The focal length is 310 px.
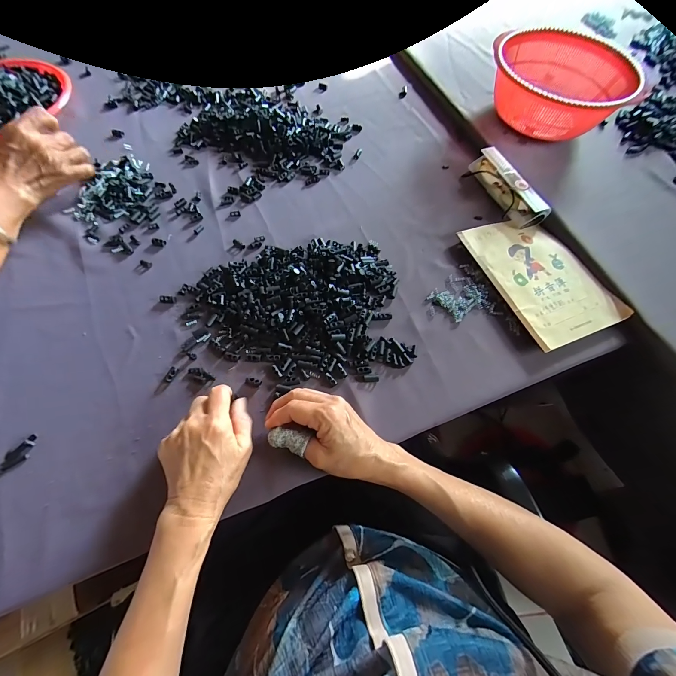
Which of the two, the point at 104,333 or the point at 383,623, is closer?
the point at 383,623

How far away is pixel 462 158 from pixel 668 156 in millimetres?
377

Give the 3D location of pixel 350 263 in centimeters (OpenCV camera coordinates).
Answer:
(1.8, -10.4, 43.0)

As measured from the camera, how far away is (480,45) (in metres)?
0.724

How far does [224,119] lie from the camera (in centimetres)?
54.7

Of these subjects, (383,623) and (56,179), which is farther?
(56,179)

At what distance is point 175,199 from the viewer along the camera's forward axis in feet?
1.618

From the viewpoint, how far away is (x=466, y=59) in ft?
2.220

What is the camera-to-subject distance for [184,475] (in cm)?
28.2

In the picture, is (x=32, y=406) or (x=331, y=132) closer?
(x=32, y=406)

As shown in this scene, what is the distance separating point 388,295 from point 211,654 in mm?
472

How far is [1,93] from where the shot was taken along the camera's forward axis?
54.4cm

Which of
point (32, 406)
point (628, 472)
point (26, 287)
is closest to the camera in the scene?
point (32, 406)

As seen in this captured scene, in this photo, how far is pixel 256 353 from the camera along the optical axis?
37.9cm

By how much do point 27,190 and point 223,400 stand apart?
414mm

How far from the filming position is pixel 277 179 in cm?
51.9

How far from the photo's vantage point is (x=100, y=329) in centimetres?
40.0

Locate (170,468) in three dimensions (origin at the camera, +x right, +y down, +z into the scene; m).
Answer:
(-0.156, 0.122, 0.288)

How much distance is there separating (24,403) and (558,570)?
1.873 ft

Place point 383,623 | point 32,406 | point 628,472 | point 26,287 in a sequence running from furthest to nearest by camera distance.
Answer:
point 628,472 > point 26,287 > point 32,406 > point 383,623

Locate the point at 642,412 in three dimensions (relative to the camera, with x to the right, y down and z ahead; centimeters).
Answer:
(45.5, 11.1, 46.1)

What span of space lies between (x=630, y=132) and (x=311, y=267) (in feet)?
2.200

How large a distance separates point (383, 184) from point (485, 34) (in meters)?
0.565
